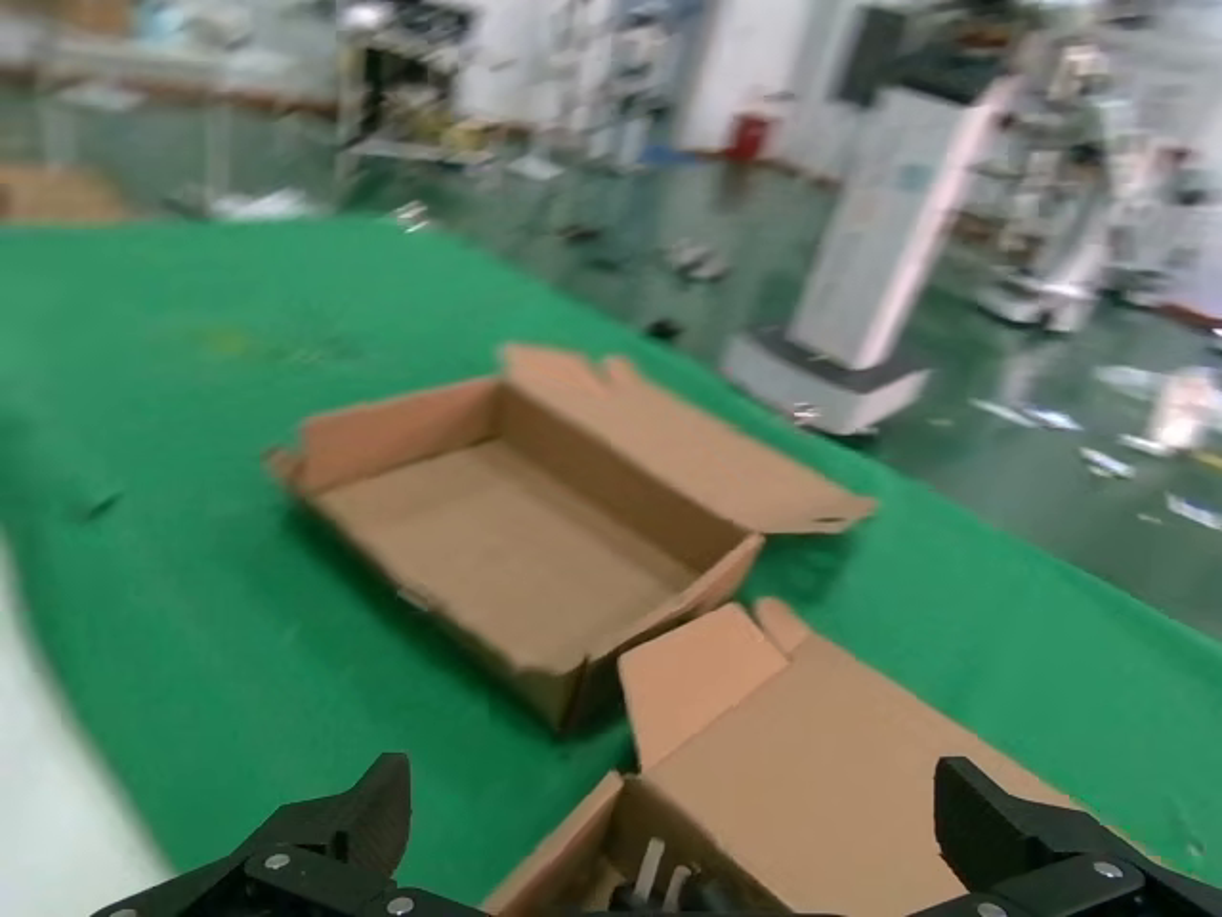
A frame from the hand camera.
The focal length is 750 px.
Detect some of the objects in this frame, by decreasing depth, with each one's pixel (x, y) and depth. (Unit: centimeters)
- red bucket: [751, 132], 629.3 cm
- white robot pedestal: [1012, 297], 473.7 cm
- white robot pedestal: [839, 363], 256.7 cm
- open cardboard box: [560, 512], 55.0 cm
- open cardboard box: [779, 767], 35.5 cm

